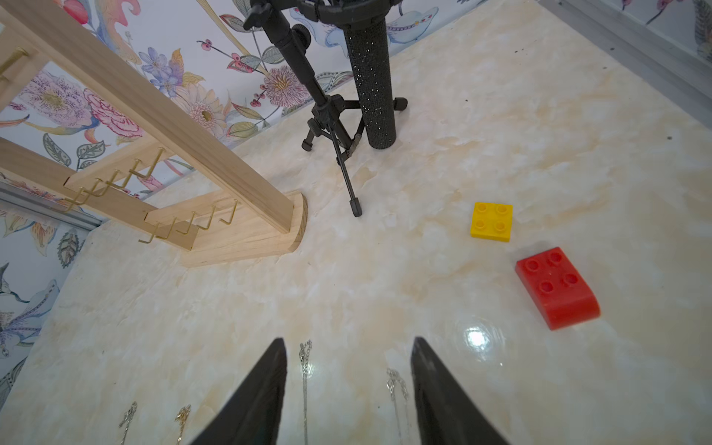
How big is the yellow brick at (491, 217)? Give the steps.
Real span: about 3.4 cm
Opposite edges: (489, 239), (494, 203)
Span in pixels = sqrt((494 - 489)^2 + (239 - 203)^2) = 36 px
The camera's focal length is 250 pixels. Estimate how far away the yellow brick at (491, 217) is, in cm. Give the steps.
Depth = focal length * real span / span in pixels = 250 * 3.4 / 36 = 23.6 cm
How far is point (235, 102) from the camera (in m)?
0.50
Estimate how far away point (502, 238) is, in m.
0.23
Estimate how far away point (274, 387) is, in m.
0.09
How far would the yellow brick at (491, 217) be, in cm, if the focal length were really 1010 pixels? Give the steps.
Depth = focal length * real span / span in pixels = 1010 * 3.4 / 36 = 95.4 cm
